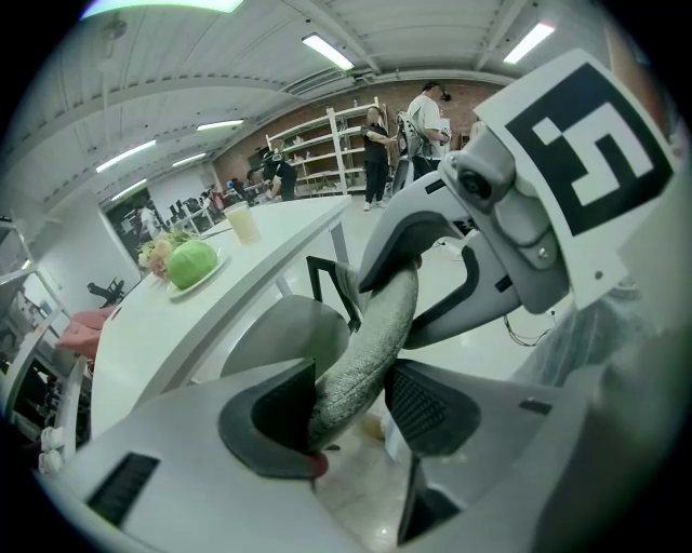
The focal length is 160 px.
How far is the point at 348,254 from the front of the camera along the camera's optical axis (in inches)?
23.90

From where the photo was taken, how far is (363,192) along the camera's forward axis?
11.612 feet

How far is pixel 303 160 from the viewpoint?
3487 millimetres

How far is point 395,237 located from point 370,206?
2914mm

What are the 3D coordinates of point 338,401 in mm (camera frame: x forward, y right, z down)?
(70, -4, 62)

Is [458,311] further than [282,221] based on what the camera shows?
No

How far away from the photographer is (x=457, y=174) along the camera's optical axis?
67 millimetres

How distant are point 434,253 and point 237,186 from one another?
5.619 metres

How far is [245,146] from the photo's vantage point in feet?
11.442

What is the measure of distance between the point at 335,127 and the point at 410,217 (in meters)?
4.116

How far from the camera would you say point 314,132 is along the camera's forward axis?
3.123m

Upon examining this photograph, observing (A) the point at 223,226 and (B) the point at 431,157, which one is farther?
(B) the point at 431,157

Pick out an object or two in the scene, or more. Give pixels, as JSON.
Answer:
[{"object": "chair", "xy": [290, 337]}]

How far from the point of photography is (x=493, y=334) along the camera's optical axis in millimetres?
777

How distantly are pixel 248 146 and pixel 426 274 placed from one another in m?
5.623

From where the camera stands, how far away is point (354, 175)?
357.4 centimetres

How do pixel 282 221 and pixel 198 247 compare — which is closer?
pixel 198 247

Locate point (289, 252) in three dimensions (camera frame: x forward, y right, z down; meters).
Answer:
(0.302, -0.111, -0.050)
